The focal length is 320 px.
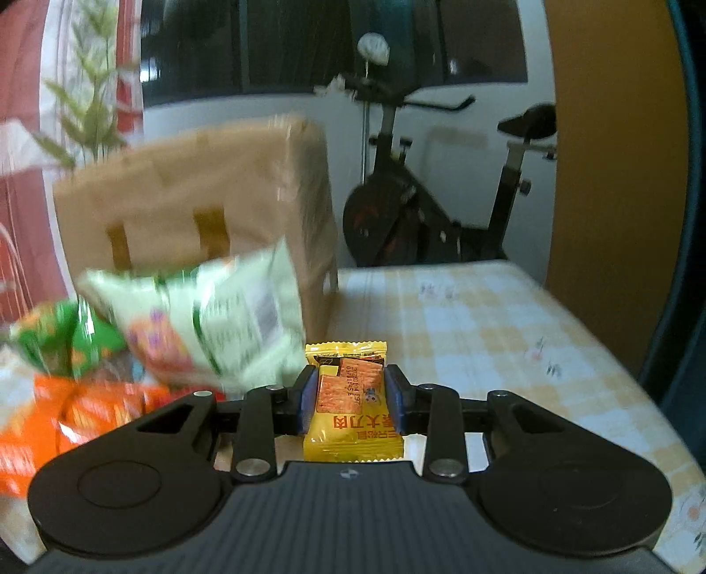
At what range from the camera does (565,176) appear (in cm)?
53.9

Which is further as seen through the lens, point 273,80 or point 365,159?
point 365,159

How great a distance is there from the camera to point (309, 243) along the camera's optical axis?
0.859 feet

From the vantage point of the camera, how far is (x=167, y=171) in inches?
8.76

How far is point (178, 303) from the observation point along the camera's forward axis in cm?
18.5

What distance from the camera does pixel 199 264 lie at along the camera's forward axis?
0.254m

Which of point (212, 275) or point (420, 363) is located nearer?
point (212, 275)

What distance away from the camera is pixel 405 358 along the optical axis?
30.9 cm

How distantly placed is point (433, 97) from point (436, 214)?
0.619 metres

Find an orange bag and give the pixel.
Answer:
[53, 420]

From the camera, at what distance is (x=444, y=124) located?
1.303 meters

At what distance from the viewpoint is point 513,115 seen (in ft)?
3.413

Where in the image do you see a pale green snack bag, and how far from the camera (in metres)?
[208,327], 0.180 metres

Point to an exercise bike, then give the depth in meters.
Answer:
[441, 212], 1.179 meters

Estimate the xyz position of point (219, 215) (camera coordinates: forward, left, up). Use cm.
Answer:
(23.6, 10.0, 5.8)

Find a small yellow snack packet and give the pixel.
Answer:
[353,398]

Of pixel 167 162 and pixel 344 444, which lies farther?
pixel 167 162

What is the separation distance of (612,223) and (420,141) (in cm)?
114.5

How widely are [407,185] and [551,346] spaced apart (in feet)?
3.567

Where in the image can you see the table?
(486, 336)

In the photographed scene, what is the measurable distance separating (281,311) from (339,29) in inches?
78.23

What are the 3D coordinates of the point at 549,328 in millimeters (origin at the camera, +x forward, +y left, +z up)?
(324, -229, -43)

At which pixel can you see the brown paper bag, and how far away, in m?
(199, 203), 0.233 m
